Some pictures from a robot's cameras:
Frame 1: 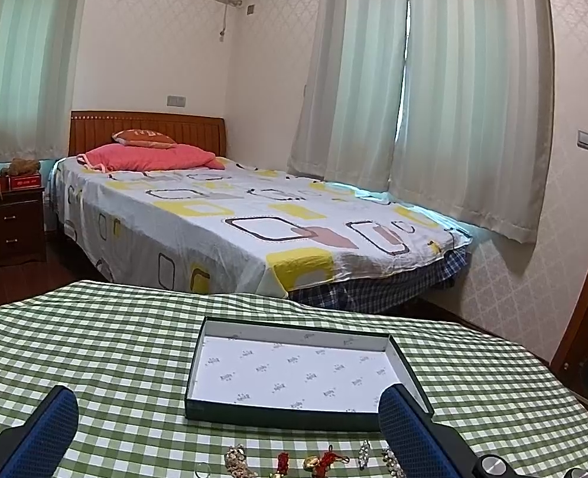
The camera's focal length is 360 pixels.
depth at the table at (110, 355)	47.7 cm
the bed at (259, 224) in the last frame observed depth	108.7 cm
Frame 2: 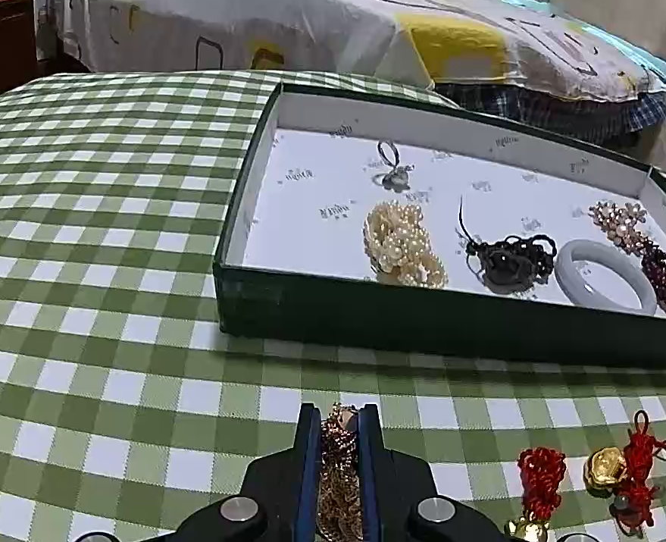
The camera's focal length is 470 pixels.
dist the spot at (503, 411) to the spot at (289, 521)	12.1 cm
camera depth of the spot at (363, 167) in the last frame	30.3 cm
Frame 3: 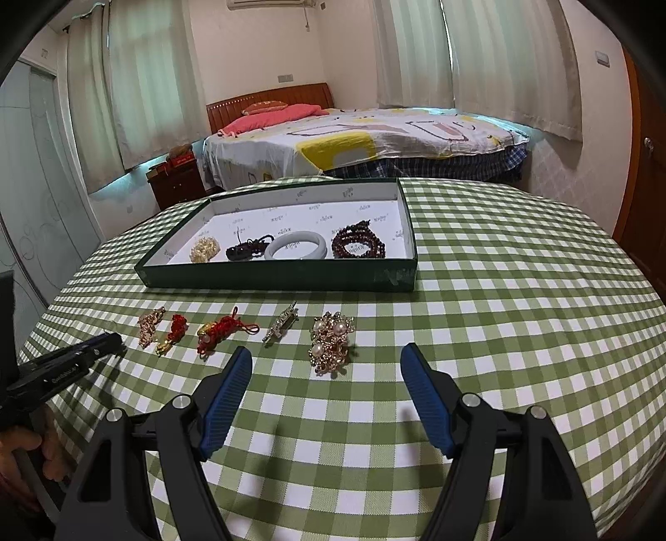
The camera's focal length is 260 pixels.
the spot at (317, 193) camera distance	38.2 cm
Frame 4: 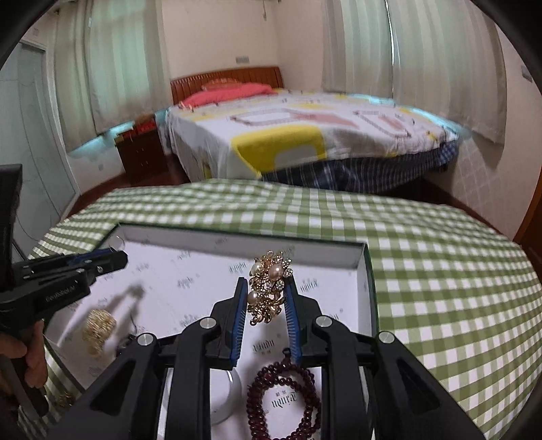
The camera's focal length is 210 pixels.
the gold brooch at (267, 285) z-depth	12.0 cm
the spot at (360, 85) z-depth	124.8 cm
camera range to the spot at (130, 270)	22.8 cm
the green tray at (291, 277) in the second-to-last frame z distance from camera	22.7 cm
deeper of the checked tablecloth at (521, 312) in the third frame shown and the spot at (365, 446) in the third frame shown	The checked tablecloth at (521, 312) in the third frame shown
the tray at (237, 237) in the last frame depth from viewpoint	21.8 cm
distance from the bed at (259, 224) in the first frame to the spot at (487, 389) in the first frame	76.6 cm
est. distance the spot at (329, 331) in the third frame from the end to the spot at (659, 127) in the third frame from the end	182.9 cm
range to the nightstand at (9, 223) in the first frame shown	167.7 cm
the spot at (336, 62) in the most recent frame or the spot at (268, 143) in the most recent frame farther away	The spot at (336, 62) in the most recent frame
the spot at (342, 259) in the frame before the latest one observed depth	20.3 cm
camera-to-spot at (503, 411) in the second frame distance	17.0 cm
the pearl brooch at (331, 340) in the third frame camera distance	17.5 cm
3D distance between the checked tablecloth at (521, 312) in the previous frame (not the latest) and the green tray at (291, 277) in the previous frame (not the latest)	20.9 cm
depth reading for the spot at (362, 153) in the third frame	60.3 cm
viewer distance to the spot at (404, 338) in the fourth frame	13.6 cm
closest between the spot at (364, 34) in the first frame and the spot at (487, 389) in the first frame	The spot at (487, 389) in the first frame
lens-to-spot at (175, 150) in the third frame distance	173.1 cm
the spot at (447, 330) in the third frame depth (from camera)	17.8 cm
